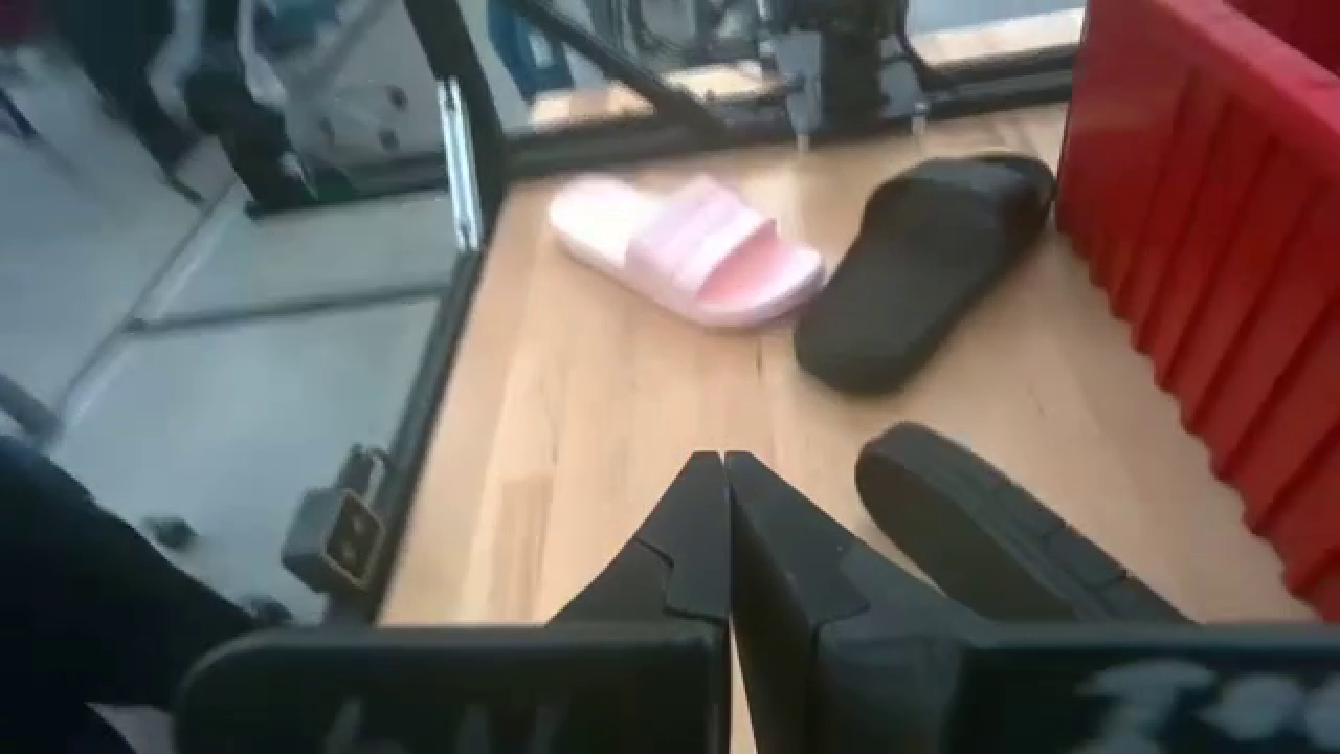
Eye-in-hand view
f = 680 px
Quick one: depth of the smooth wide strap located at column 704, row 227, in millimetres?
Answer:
503 millimetres.
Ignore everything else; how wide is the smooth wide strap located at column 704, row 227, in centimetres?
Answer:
9.6 centimetres.
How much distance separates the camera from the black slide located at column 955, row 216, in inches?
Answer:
18.5 inches.
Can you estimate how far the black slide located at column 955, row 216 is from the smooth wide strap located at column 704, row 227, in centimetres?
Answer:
17.6 centimetres.
